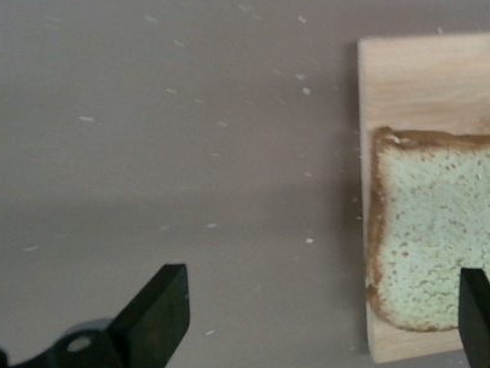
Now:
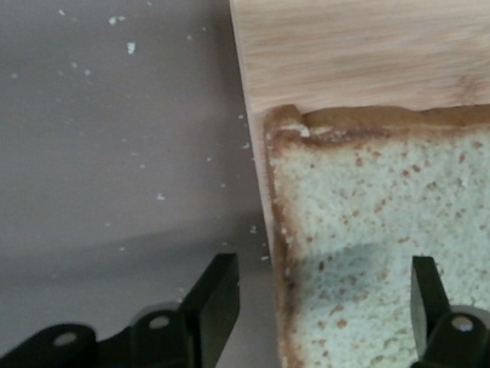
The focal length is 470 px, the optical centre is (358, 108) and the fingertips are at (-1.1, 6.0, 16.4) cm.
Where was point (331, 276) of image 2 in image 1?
[402, 223]
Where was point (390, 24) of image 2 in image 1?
[443, 87]
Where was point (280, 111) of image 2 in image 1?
[383, 129]
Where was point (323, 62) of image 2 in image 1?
[406, 105]
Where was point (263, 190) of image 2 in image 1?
[365, 174]
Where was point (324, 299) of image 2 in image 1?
[397, 237]
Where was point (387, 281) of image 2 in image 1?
[433, 231]
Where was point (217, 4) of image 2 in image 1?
[351, 71]
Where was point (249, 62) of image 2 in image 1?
[368, 102]
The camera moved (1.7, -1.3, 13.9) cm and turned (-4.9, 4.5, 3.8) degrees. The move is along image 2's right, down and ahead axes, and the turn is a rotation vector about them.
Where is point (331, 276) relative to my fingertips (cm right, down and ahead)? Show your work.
In image 1: (402, 223)
Lens distortion: small
With the camera's turn undone = (402, 223) rotated by (4.9, -4.5, -3.8) degrees = (371, 179)
Disparity in y = 179 − 276 = -97 px
Pixels from centre = 179 − 108 = 71 px
Depth = (focal length × move down − pixels from centre × move ahead) / disparity = (470 × (-1.3) − 71 × 13.9) / (-97) = (-611 − 986.9) / (-97) = -1597.9 / (-97) = 16.5 cm
Right of the camera = (x − centre x) × depth / focal length = (331 − 358) × 16.5 / 470 = -0.9 cm
Down from the camera = (y − centre y) × depth / focal length = (276 − 108) × 16.5 / 470 = 5.9 cm
From the fingertips = (right, down, depth) − fingertips = (-0.9, 5.9, 16.5) − (-1.1, 6.0, 16.4) = (0.2, -0.1, 0.1) cm
Between the fingers? yes
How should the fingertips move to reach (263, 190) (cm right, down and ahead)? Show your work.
In image 1: (365, 174)
Lens distortion: small
With the camera's turn undone = (365, 174) rotated by (4.9, -4.5, -3.8) degrees = (331, 134)
Disparity in x = 331 − 263 = 68 px
Pixels from centre = 331 − 358 = -27 px
Depth = (focal length × move right − pixels from centre × move ahead) / disparity = (470 × 1.7 − (-27) × 13.9) / 68 = (799 − (-375.3)) / 68 = 1174.3 / 68 = 17.3 cm
Right of the camera = (x − centre x) × depth / focal length = (263 − 358) × 17.3 / 470 = -3.5 cm
Down from the camera = (y − centre y) × depth / focal length = (190 − 108) × 17.3 / 470 = 3.0 cm
From the fingertips = (right, down, depth) − fingertips = (-3.5, 3.0, 17.3) − (-1.1, 6.0, 16.4) = (-2.4, -3.0, 0.9) cm
Between the fingers? no
